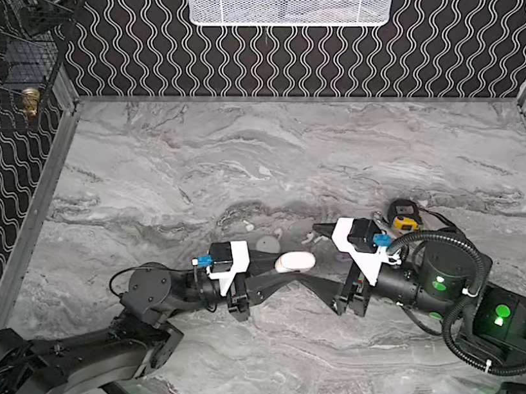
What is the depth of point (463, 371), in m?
0.83
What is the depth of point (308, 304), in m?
0.90
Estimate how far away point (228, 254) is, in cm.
60.1
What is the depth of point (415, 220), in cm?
98.1
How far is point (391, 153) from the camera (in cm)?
112.8
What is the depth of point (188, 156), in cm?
111.7
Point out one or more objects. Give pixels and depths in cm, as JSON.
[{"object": "brass object in basket", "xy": [28, 93], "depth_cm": 83.8}]
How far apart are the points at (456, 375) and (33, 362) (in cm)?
67.5
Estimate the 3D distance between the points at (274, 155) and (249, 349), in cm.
44.1
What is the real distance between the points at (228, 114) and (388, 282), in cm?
71.4
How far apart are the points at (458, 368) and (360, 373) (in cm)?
17.1
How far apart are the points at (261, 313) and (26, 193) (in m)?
0.60
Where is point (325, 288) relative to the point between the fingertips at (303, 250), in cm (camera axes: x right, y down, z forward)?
2.2, 3.5, -6.2
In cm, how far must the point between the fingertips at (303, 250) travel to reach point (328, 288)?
7.7
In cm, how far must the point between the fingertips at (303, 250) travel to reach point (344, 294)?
9.6
